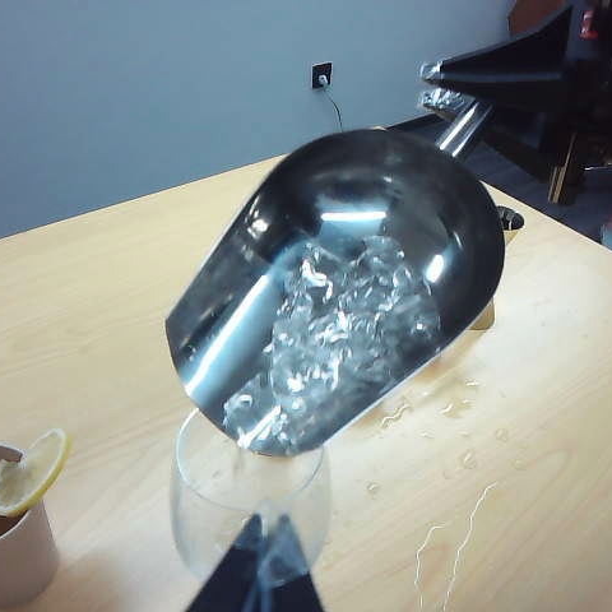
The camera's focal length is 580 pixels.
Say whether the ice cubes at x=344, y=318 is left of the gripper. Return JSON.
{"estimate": false}
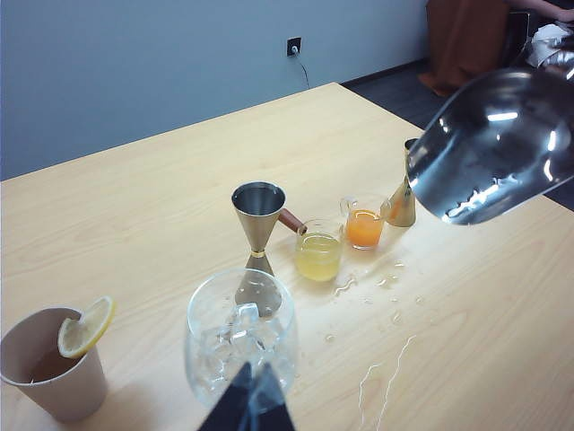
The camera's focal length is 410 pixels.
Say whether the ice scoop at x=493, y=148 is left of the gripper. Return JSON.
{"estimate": false}
